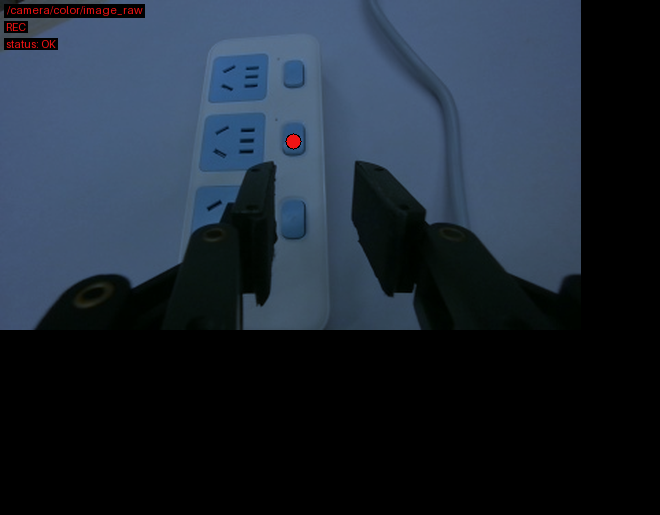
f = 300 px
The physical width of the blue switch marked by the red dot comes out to 11 mm.
